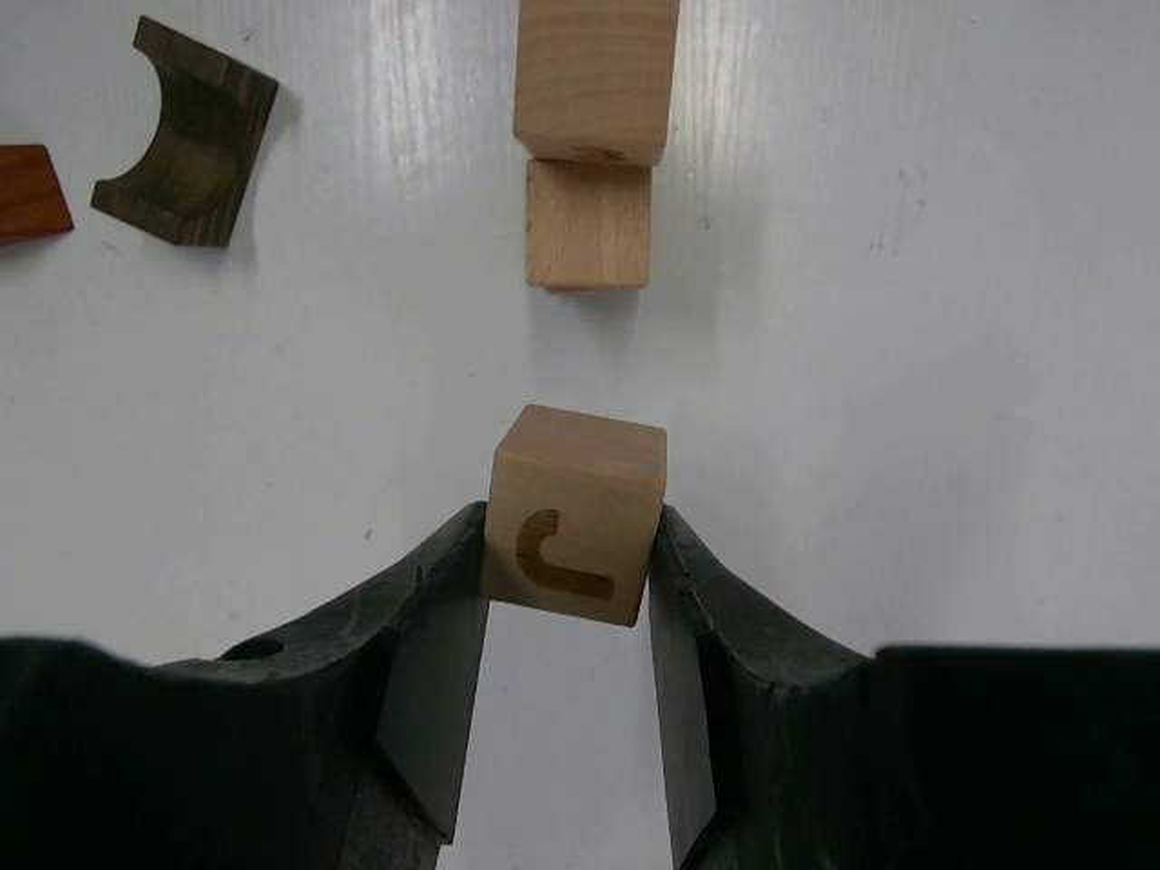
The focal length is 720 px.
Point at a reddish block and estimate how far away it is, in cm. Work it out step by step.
Location: (28, 191)
Edge pixels: (37, 145), (37, 238)
Size in pixels = 238 - 145 = 93 px
Physical size ~ 3.1 cm
Distance from the camera = focal length * physical size / size in pixels = 720 * 3.1 / 93 = 24.0 cm
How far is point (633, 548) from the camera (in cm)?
12.4
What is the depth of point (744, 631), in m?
0.082
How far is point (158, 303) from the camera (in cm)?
25.5
